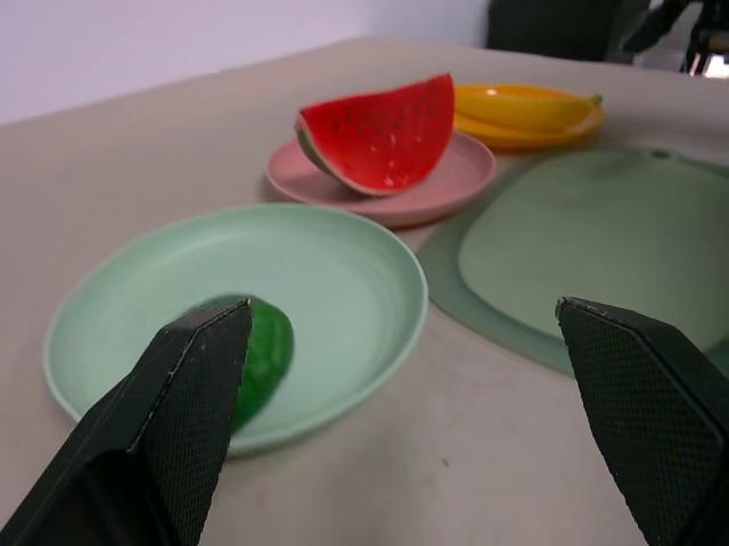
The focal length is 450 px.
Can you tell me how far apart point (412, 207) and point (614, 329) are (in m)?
0.239

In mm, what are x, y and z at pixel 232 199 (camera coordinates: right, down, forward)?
(-108, -62, 368)

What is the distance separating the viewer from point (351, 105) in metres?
0.336

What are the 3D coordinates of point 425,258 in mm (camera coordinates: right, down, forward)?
(38, -10, 286)

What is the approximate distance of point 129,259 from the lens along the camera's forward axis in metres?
0.279

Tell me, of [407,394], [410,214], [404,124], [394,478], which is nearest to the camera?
[394,478]

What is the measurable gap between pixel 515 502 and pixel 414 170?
0.886ft

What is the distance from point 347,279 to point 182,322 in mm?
190

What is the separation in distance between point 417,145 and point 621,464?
1.072 ft

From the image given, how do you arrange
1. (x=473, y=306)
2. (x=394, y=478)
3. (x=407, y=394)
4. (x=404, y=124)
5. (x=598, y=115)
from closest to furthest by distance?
(x=394, y=478), (x=407, y=394), (x=473, y=306), (x=404, y=124), (x=598, y=115)

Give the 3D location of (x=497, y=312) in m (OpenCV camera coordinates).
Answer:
(0.072, 0.021, 0.244)

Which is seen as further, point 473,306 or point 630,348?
point 473,306

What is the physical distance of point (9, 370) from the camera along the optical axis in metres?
0.218

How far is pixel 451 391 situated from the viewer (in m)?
0.207

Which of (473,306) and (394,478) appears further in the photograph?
(473,306)

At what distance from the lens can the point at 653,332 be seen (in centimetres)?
7.3

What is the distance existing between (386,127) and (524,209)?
0.125 m

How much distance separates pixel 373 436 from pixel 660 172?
1.154 feet

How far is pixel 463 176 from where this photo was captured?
37.4 cm

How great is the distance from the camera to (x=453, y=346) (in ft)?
0.753

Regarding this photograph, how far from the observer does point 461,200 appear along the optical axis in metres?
0.324

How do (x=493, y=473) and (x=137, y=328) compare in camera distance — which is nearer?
(x=493, y=473)

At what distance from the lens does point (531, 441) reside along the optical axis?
185mm
